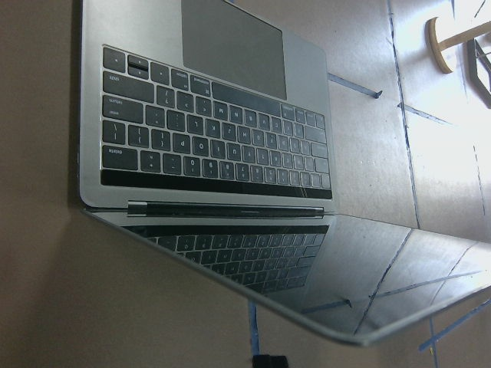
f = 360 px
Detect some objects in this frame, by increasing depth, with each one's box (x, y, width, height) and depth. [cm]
- silver laptop: [80, 0, 410, 344]; 32.0 cm
- blue tape strip: [248, 301, 12, 55]; 33.4 cm
- blue tape strip: [328, 73, 55, 26]; 49.9 cm
- blue tape strip: [419, 299, 72, 53]; 58.5 cm
- wooden stool base: [427, 17, 30, 57]; 82.6 cm

